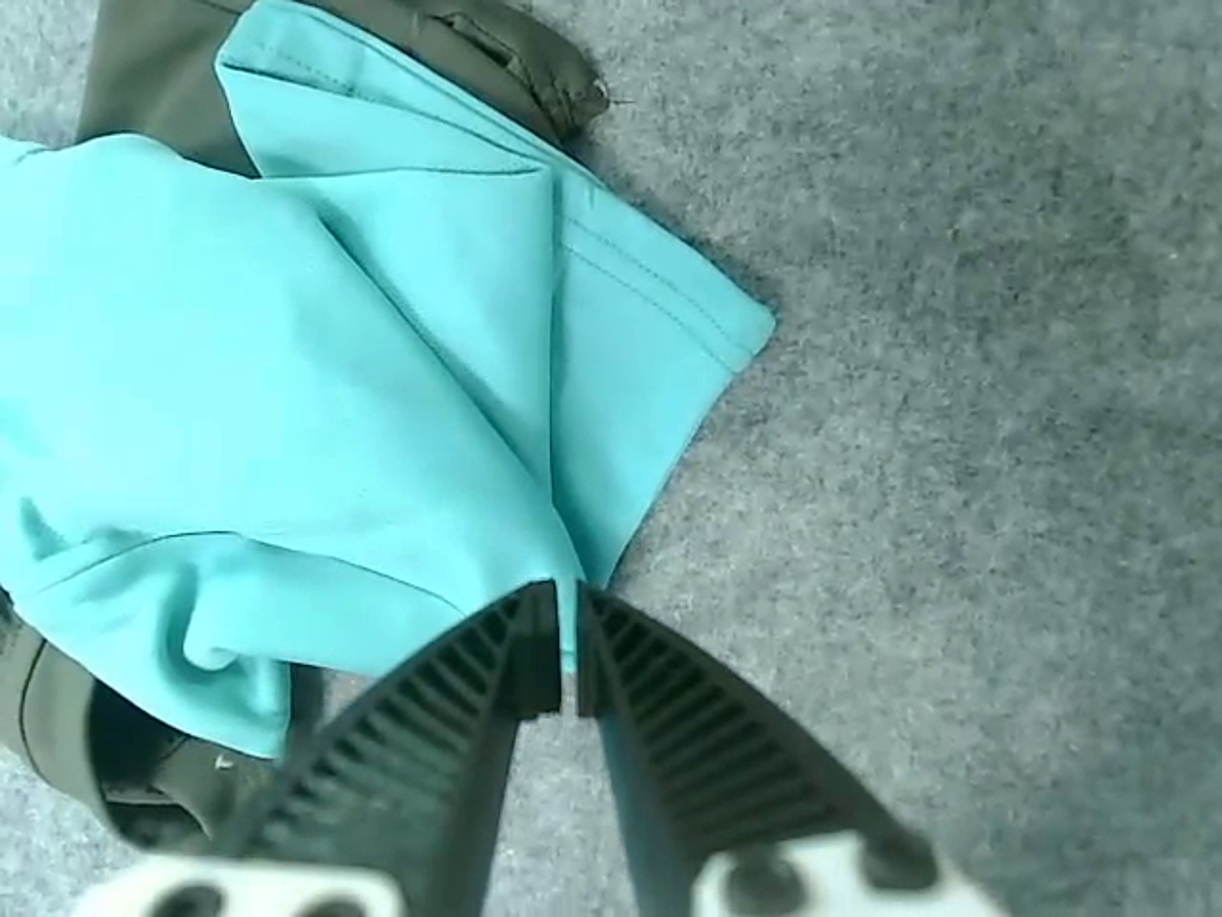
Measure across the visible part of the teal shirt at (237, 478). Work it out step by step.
Actual size ≈ 15.1 cm
Edge pixels: (112, 684), (469, 99)
Size in pixels = √((469 - 112)² + (684 - 99)²) = 685 px
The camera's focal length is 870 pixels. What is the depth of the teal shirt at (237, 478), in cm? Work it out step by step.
Depth = focal length · actual size / size in pixels = 870 · 15.1 / 685 = 19.2 cm
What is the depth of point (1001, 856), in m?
0.26
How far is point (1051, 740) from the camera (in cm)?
24.9
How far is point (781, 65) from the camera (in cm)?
20.6
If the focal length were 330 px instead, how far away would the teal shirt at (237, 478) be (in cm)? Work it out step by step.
Depth = focal length · actual size / size in pixels = 330 · 15.1 / 685 = 7.3 cm
